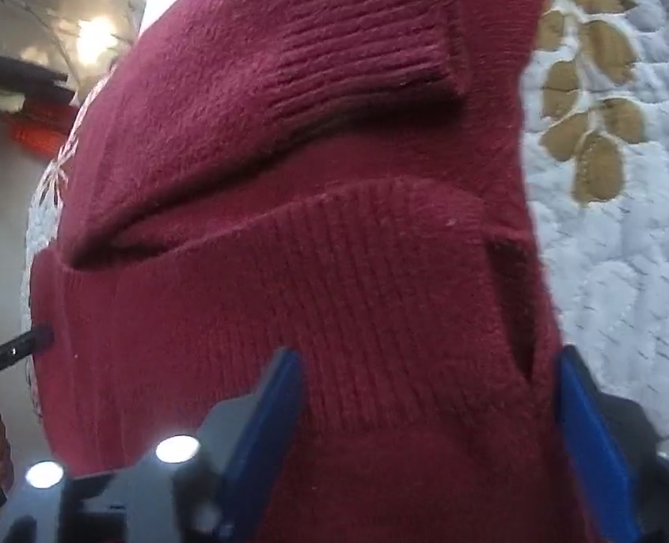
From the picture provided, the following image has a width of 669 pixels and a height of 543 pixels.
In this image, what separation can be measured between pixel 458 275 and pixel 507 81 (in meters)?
0.06

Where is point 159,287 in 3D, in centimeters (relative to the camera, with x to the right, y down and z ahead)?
(-7.5, 0.8, 19.8)

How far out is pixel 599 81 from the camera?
0.495 ft

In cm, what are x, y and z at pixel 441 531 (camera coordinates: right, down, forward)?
(2.6, 7.1, 11.6)

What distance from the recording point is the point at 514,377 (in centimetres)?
11.7

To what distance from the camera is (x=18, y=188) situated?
226.4 centimetres

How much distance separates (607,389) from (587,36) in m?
0.13

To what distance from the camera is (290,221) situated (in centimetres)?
15.0

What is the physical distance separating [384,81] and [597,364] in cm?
11.3

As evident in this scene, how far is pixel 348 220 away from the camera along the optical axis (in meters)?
0.14

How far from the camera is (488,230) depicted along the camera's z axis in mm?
131

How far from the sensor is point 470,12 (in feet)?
0.41

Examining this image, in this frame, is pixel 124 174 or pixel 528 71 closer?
pixel 528 71

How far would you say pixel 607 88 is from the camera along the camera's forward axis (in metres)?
0.15

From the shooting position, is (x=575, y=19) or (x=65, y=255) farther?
(x=65, y=255)

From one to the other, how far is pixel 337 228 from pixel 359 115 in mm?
38

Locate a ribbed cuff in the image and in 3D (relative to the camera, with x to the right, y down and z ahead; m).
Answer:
(376, 9), at (0.010, -0.081, 0.136)
